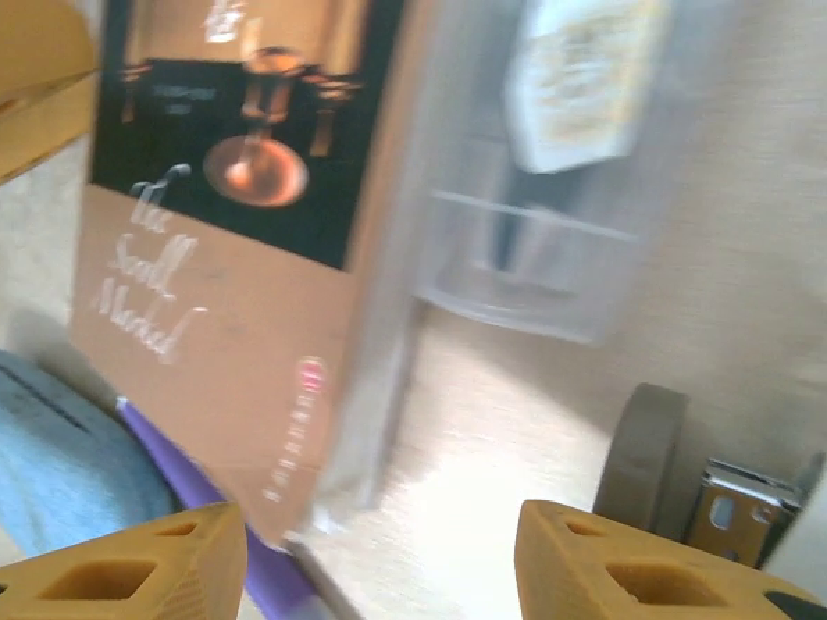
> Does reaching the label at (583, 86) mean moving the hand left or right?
right
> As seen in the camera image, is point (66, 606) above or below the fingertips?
below
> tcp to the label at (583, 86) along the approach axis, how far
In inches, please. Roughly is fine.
1
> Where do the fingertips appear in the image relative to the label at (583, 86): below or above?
below
